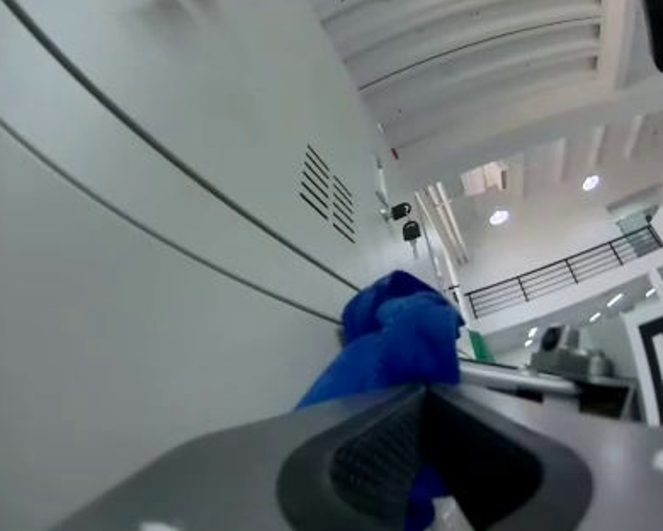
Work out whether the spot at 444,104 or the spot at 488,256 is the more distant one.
The spot at 488,256.
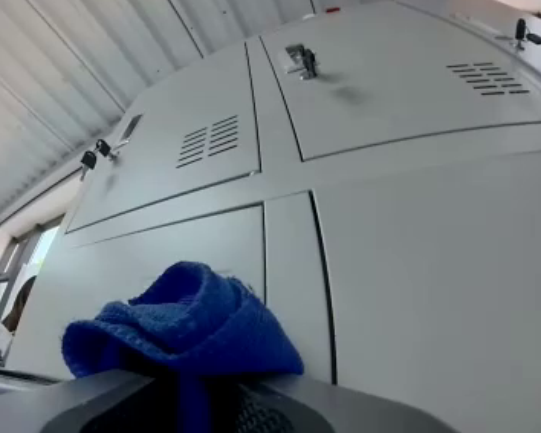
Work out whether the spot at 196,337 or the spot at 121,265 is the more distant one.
The spot at 121,265.
